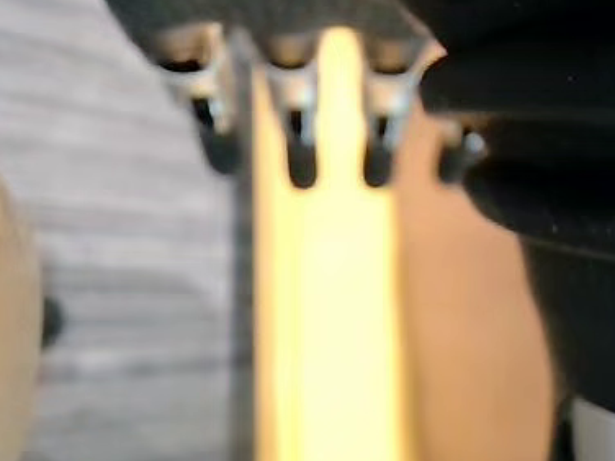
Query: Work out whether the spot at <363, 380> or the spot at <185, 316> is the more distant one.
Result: the spot at <185, 316>
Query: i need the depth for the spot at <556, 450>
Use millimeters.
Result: 71 mm
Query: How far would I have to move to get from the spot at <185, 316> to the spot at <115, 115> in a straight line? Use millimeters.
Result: 254 mm
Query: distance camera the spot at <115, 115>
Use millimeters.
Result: 611 mm
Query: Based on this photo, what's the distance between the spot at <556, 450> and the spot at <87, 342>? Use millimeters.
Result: 549 mm
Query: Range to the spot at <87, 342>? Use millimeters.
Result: 536 mm
